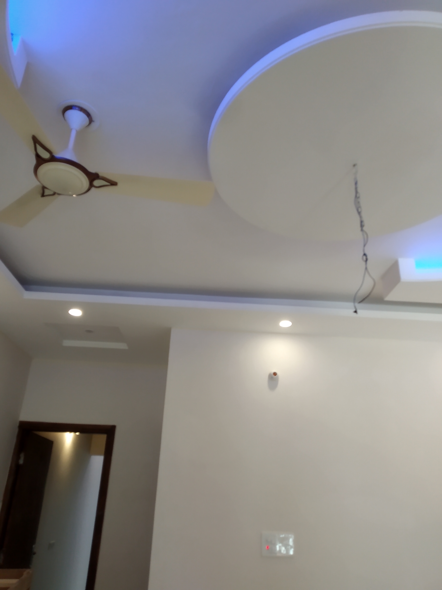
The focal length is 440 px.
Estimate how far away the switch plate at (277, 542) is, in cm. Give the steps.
Edges: (261, 544), (293, 544)
Physical size ≈ 22.9 cm
Size in pixels = 293 - 261 = 32 px
Depth = focal length * physical size / size in pixels = 440 * 22.9 / 32 = 314.9 cm
